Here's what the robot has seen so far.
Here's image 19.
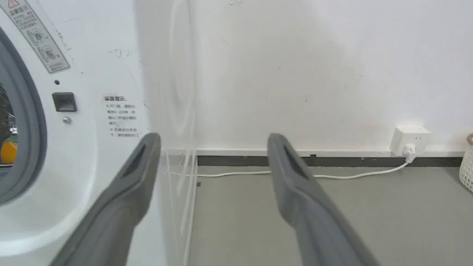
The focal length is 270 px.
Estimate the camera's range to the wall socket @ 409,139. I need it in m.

0.892 metres

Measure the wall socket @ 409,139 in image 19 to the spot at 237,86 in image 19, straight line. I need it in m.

0.560 metres

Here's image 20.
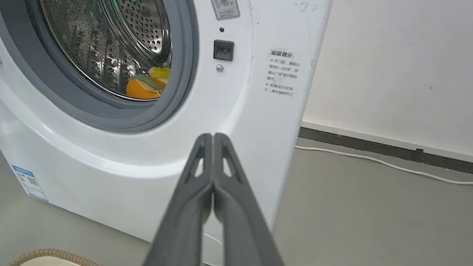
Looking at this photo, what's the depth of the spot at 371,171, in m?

0.845 metres

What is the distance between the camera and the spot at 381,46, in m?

0.736 metres

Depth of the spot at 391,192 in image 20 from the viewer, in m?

0.788 metres

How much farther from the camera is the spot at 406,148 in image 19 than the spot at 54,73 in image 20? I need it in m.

0.463 metres

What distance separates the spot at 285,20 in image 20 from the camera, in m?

0.247 metres

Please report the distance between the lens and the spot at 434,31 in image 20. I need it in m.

0.684 metres

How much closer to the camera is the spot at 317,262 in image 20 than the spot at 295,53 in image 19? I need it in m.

0.161 metres

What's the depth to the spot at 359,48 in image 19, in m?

0.777 metres

